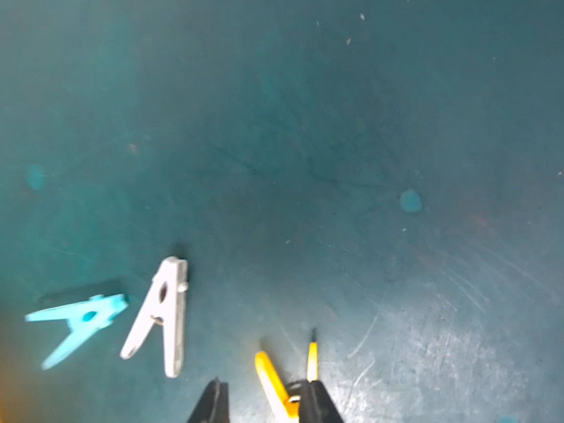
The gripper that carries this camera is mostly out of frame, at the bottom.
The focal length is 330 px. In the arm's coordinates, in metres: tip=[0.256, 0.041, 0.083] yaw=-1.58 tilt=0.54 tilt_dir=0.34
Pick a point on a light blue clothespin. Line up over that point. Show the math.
Light blue clothespin: pixel (91, 314)
Where the gripper would land: (288, 333)
Offset right in the image ≈ -0.110 m
Offset up in the image ≈ 0.005 m
Image right, in the arm's axes = (cos(yaw), sin(yaw)) = (cos(-1.58), sin(-1.58)) = (-0.009, -1.000)
Image up, in the arm's axes = (-sin(yaw), cos(yaw)) = (1.000, -0.009)
Move = offset right · image right + offset up · image up = -0.110 · (-0.009, -1.000) + 0.005 · (1.000, -0.009) = (0.006, 0.110) m
Goal = tip + move = (0.256, 0.041) + (0.006, 0.110) = (0.262, 0.151) m
Distance to move = √(0.006² + 0.110²) = 0.110 m
Lined up already (within 0.02 m)? 0.110 ≥ 0.02, so no
